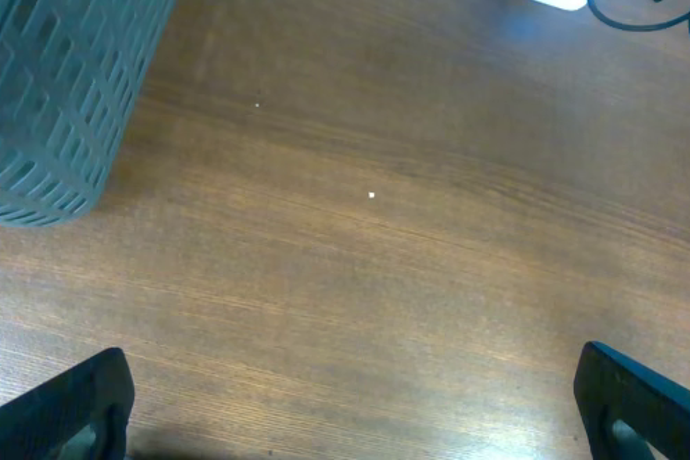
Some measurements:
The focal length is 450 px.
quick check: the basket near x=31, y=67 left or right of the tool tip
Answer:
left
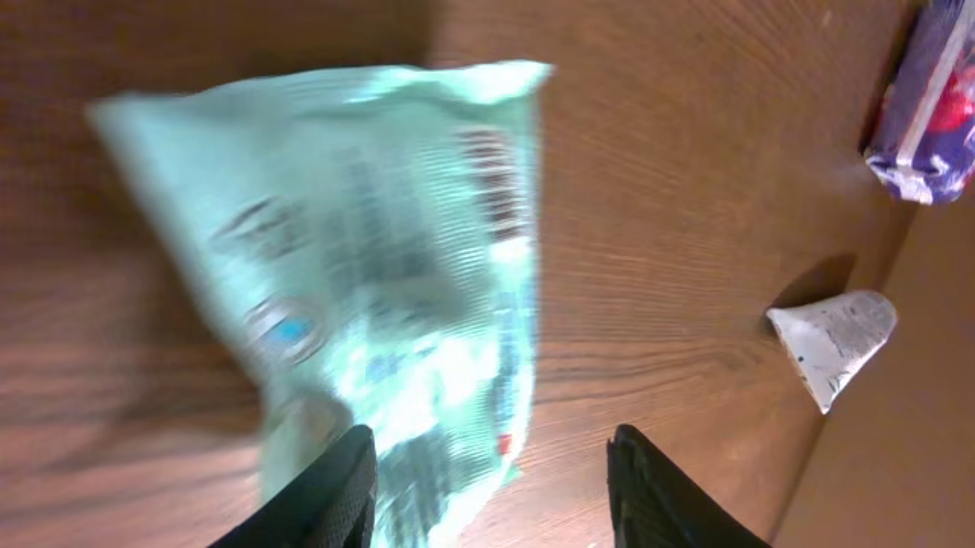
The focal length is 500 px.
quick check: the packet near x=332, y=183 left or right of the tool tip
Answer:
left
